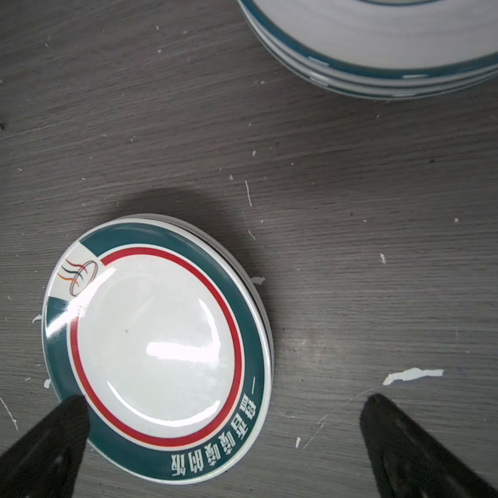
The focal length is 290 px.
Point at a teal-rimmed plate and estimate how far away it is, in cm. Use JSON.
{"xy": [156, 336], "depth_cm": 20.2}
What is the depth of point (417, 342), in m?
0.175
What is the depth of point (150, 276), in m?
0.193
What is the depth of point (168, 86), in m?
0.201
